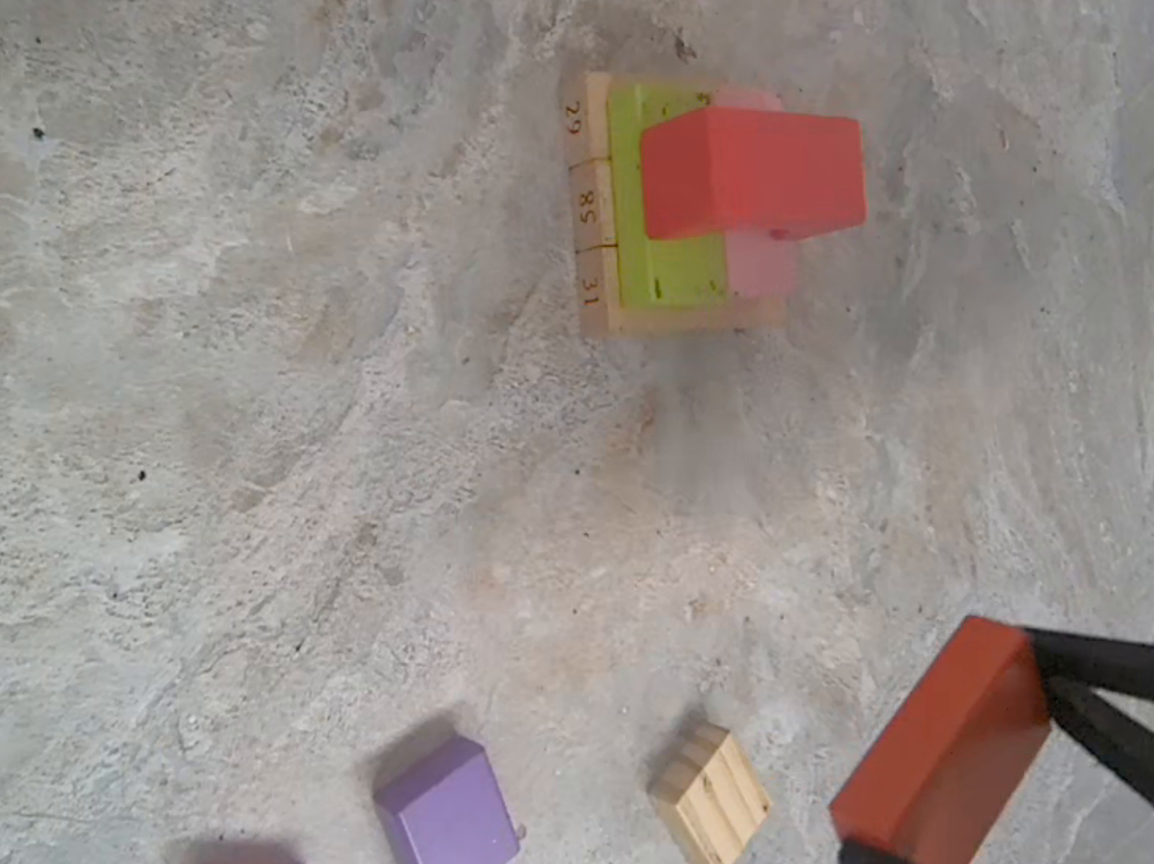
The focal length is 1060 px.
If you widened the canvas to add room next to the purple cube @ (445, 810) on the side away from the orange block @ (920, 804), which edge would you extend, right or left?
Left.
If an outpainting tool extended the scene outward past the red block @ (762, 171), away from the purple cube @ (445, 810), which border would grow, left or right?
Right.
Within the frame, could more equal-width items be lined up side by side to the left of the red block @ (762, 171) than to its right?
Yes.
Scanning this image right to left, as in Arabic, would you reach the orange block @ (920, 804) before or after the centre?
Before.
